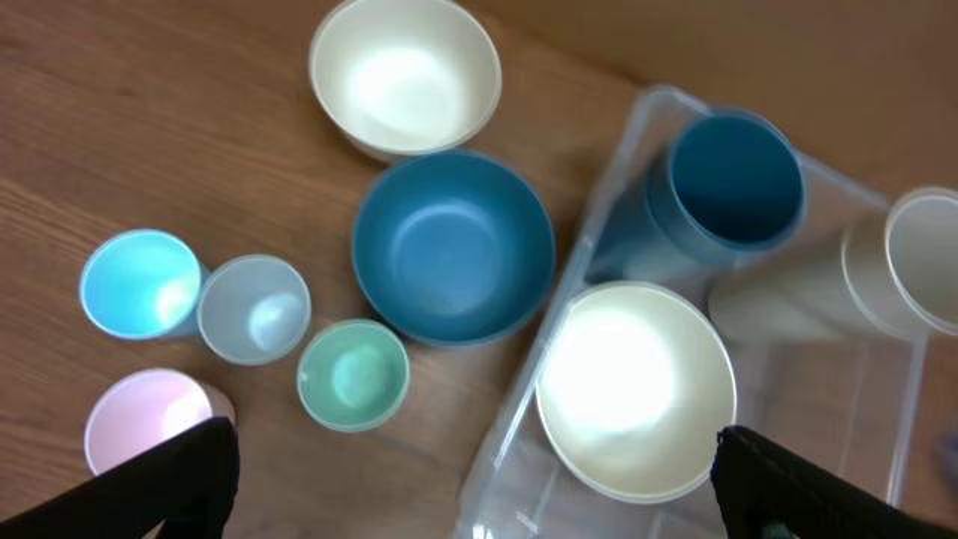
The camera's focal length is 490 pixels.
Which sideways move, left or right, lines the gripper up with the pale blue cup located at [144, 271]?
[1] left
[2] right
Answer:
1
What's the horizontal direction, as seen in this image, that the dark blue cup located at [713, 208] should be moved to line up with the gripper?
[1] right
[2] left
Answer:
2
